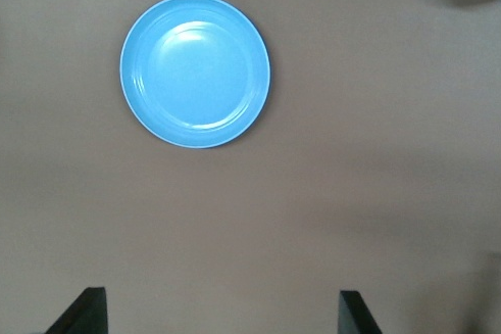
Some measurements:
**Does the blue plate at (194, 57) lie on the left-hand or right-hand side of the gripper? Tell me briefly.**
Left, that's it.

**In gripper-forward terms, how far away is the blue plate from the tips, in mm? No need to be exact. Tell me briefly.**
Still 388 mm.

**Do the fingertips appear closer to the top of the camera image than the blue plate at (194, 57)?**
No.

